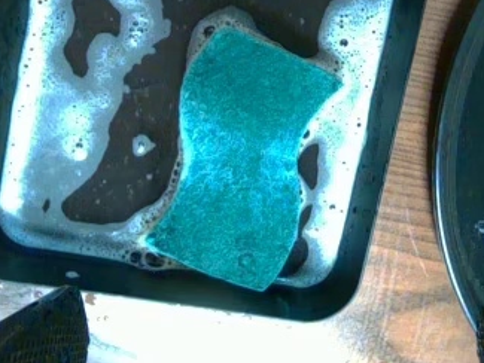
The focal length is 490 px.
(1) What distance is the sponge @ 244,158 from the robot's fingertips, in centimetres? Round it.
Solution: 14 centimetres
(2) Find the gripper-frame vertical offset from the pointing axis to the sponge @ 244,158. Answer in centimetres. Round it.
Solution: down: 4 centimetres
